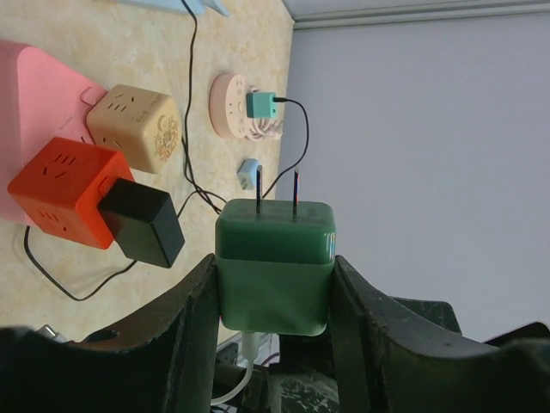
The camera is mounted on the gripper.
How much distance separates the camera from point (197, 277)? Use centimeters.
Around 10.5 cm.
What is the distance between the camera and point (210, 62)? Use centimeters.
Around 56.0 cm.
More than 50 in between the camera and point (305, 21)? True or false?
False.
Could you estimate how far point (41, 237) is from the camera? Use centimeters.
Around 32.9 cm.
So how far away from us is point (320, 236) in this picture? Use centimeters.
Around 12.1 cm.
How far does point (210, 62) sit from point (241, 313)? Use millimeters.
Around 507 mm.
